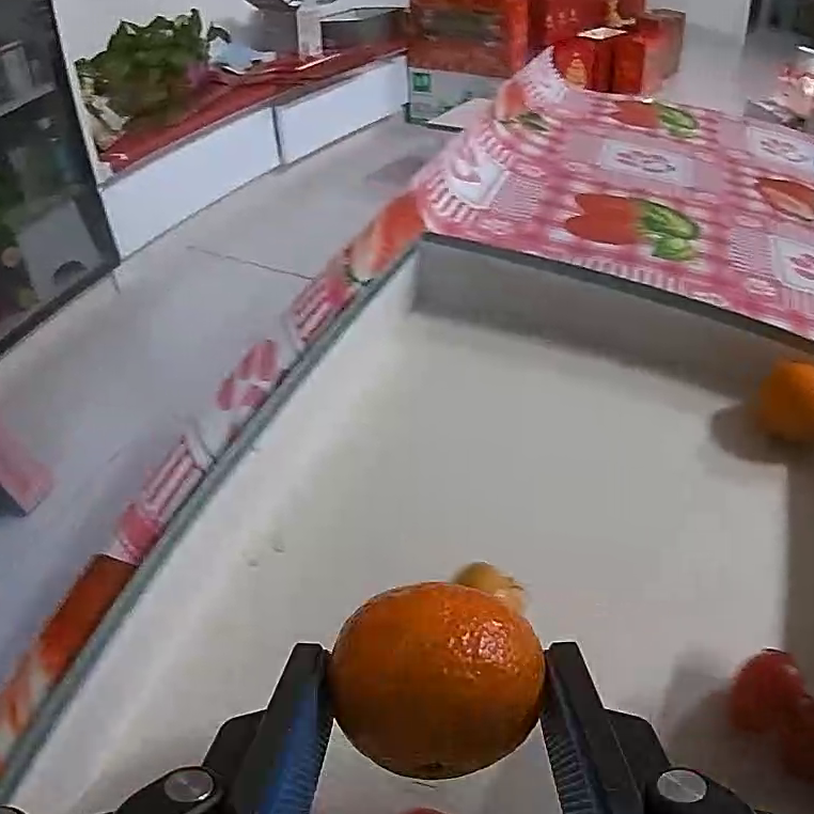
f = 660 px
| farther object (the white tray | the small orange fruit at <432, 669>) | The white tray |
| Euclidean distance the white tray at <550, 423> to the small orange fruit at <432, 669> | 17.0 cm |
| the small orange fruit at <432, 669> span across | 3.6 cm |
